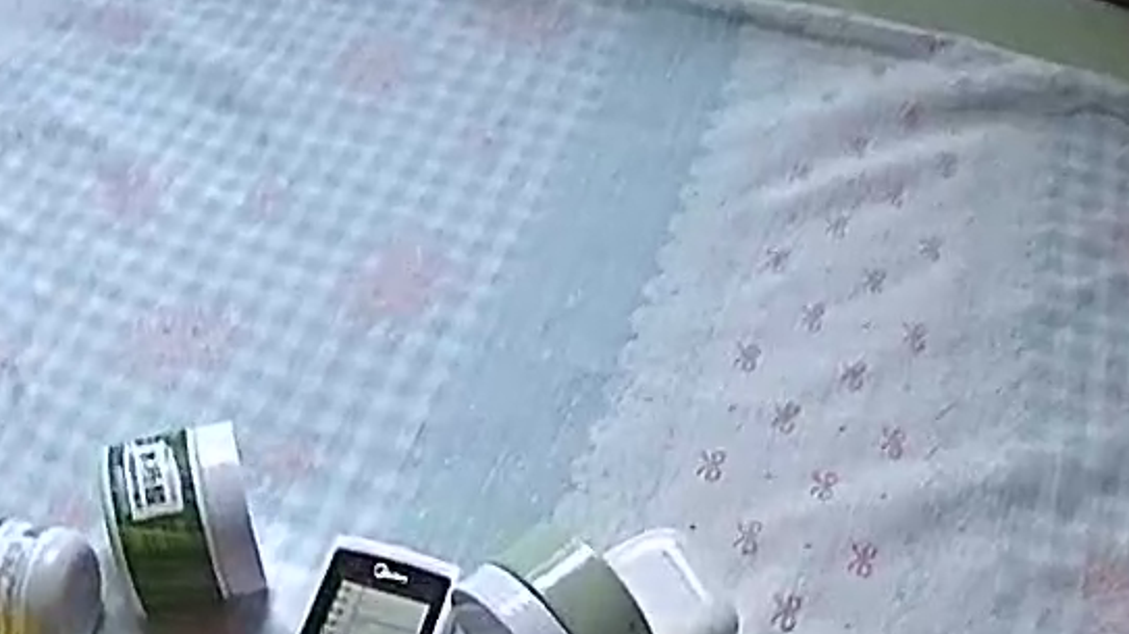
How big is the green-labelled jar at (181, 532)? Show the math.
Physical size ≈ 7.1 cm
Edges: (161, 433), (199, 617)
Apparent size = √((199 − 161)² + (617 − 433)²) = 188 px
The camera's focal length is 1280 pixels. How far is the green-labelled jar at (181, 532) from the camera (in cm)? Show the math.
Distance = focal length × physical size / apparent size = 1280 × 7.1 / 188 = 48.3 cm
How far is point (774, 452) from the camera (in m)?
0.532
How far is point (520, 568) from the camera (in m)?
0.459
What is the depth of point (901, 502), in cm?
51.6
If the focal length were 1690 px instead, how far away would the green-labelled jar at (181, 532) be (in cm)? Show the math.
Distance = focal length × physical size / apparent size = 1690 × 7.1 / 188 = 63.8 cm
